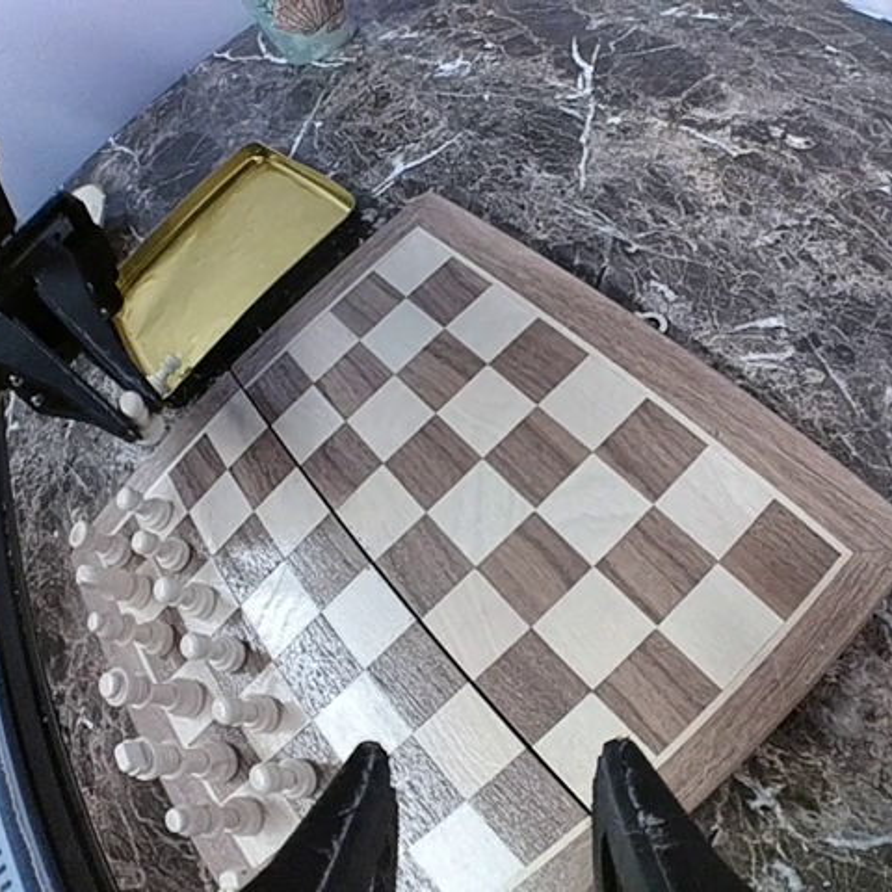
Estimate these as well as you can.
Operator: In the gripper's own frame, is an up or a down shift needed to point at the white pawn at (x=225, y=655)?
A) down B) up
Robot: A)
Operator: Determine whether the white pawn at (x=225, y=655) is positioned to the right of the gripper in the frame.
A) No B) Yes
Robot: A)
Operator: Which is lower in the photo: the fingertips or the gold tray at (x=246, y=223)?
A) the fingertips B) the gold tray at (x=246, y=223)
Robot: A)
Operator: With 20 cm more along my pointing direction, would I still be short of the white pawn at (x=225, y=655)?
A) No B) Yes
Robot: A)
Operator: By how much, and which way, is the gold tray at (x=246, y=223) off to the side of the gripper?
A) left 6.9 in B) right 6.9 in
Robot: A)
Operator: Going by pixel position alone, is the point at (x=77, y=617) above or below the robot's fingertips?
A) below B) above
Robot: B)
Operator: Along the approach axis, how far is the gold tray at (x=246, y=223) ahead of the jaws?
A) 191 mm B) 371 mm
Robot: B)
